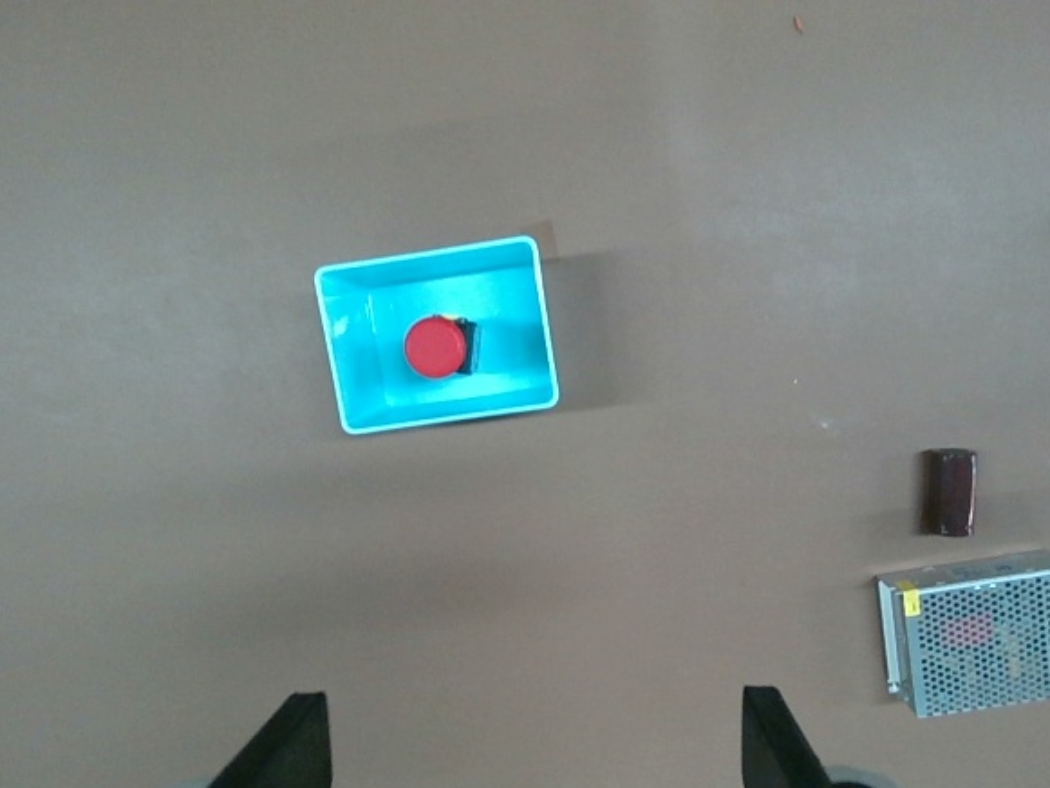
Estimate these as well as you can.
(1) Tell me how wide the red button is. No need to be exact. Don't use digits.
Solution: four centimetres
